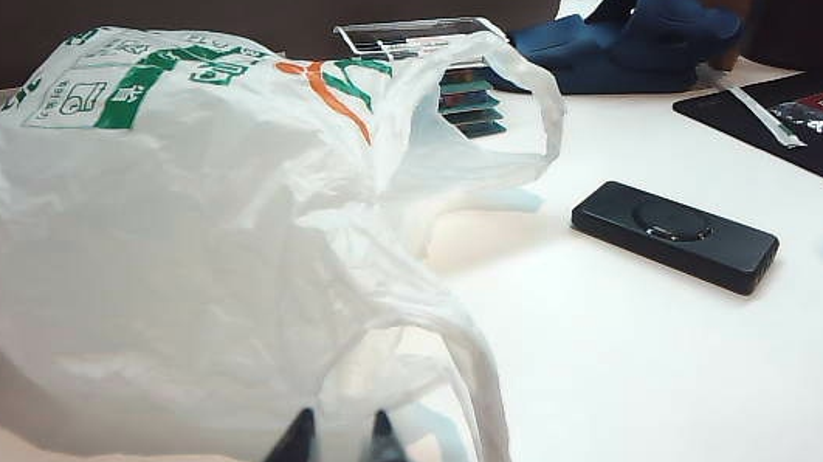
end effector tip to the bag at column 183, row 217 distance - 28 cm
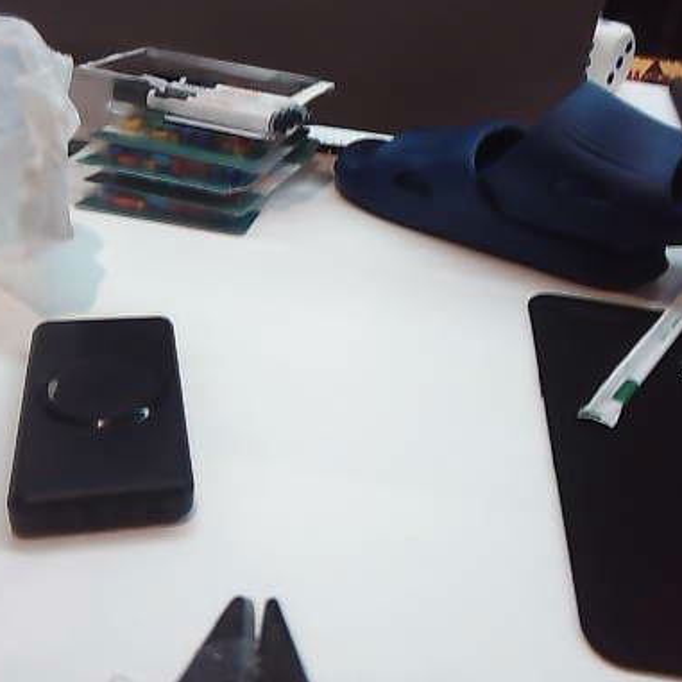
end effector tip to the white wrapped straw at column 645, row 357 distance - 41 cm
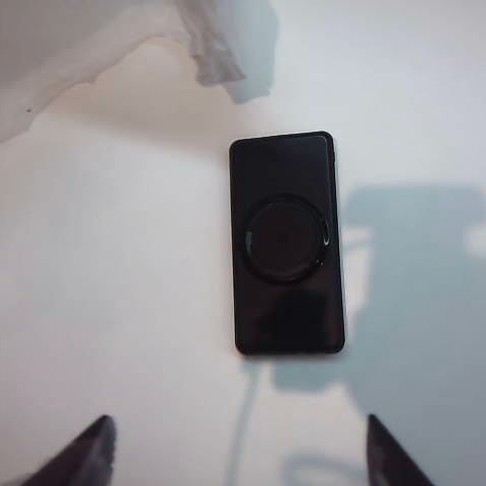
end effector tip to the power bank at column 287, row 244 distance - 20 cm
